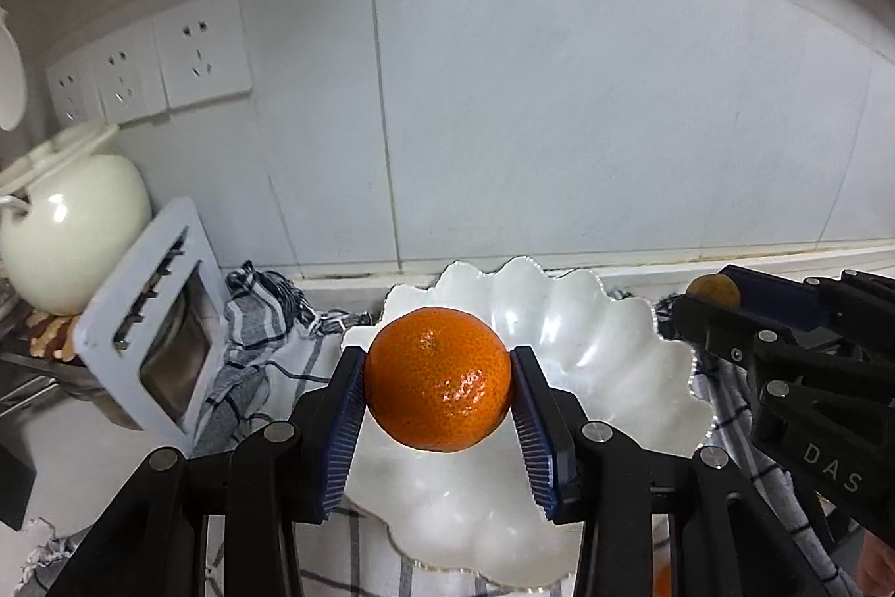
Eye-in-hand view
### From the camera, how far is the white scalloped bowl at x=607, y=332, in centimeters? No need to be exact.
Close to 34 cm.

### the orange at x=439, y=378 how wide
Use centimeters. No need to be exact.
Around 4 cm across.

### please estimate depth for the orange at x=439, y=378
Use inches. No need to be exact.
Roughly 4 in from the viewpoint.

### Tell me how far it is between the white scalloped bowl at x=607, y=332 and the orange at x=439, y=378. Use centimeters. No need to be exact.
Close to 29 cm.

